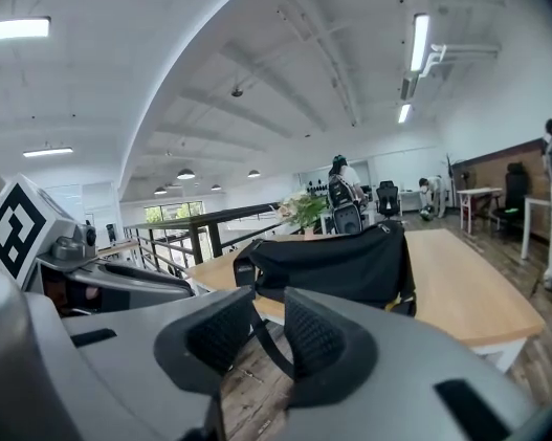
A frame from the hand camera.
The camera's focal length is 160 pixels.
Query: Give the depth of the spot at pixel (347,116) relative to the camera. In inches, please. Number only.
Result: 177.9
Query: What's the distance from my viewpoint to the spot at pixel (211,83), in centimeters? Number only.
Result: 244.4
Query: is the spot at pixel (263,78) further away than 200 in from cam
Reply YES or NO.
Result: NO.
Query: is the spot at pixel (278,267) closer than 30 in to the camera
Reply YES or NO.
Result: YES.
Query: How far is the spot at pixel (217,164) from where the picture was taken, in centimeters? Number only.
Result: 576.6
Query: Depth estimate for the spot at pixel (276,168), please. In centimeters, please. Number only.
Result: 611.4
